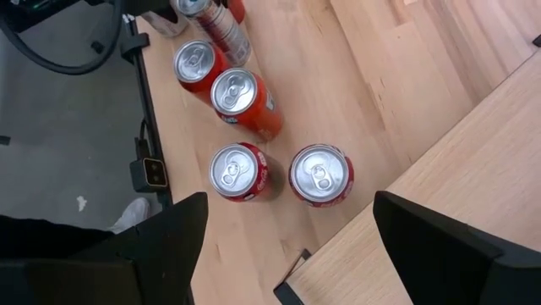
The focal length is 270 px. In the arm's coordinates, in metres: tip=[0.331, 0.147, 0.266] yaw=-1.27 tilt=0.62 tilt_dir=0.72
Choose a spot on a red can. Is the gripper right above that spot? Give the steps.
Red can: pixel (322, 174)
Going straight down, the gripper lands at: (325, 206)
Offset right in the picture ≈ -0.001 m
Offset up in the picture ≈ 0.030 m
Picture right, in the arm's axes = (cos(yaw), sin(yaw)) = (cos(-1.27), sin(-1.27)) = (0.296, -0.955)
Picture up, in the arm's axes = (-sin(yaw), cos(yaw)) = (0.955, 0.296)
Move = offset right × picture right + offset up × picture up = -0.001 × (0.296, -0.955) + 0.030 × (0.955, 0.296) = (0.028, 0.010) m
Goal = tip + move = (0.331, 0.147) + (0.028, 0.010) = (0.359, 0.157) m
Distance to move = √(0.028² + 0.010²) = 0.030 m
Lined up (within 0.02 m)? 0.030 ≥ 0.02, so no
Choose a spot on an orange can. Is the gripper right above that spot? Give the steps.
Orange can: pixel (245, 105)
Going straight down, the gripper lands at: (325, 206)
Offset right in the picture ≈ -0.080 m
Offset up in the picture ≈ 0.106 m
Picture right, in the arm's axes = (cos(yaw), sin(yaw)) = (cos(-1.27), sin(-1.27)) = (0.296, -0.955)
Picture up, in the arm's axes = (-sin(yaw), cos(yaw)) = (0.955, 0.296)
Move = offset right × picture right + offset up × picture up = -0.080 × (0.296, -0.955) + 0.106 × (0.955, 0.296) = (0.078, 0.108) m
Goal = tip + move = (0.331, 0.147) + (0.078, 0.108) = (0.409, 0.255) m
Distance to move = √(0.078² + 0.108²) = 0.133 m
Lined up (within 0.02 m)? 0.133 ≥ 0.02, so no
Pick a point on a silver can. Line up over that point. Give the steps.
Silver can: pixel (209, 15)
Going straight down, the gripper lands at: (325, 206)
Offset right in the picture ≈ -0.130 m
Offset up in the picture ≈ 0.228 m
Picture right, in the arm's axes = (cos(yaw), sin(yaw)) = (cos(-1.27), sin(-1.27)) = (0.296, -0.955)
Picture up, in the arm's axes = (-sin(yaw), cos(yaw)) = (0.955, 0.296)
Move = offset right × picture right + offset up × picture up = -0.130 × (0.296, -0.955) + 0.228 × (0.955, 0.296) = (0.179, 0.192) m
Goal = tip + move = (0.331, 0.147) + (0.179, 0.192) = (0.510, 0.339) m
Distance to move = √(0.179² + 0.192²) = 0.262 m
Lined up to begin with (within 0.02 m)? 0.262 ≥ 0.02, so no
